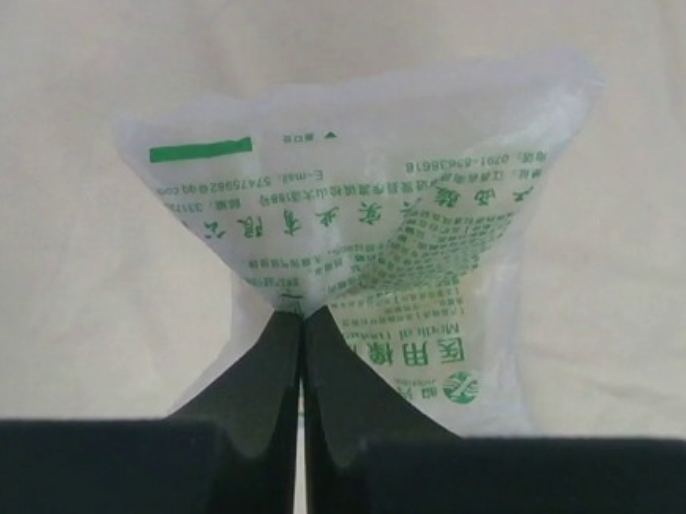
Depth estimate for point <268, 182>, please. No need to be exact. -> Roughly 0.12 m.
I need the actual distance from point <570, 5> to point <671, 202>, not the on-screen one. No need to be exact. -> Roughly 0.12 m.
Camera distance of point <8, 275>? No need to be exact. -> Roughly 0.33 m.
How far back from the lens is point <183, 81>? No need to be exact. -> Roughly 0.31 m.
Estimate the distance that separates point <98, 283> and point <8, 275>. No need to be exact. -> Roughly 0.05 m.
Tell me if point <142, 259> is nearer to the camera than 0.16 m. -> No.
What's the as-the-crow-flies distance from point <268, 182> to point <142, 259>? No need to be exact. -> Roughly 0.23 m.
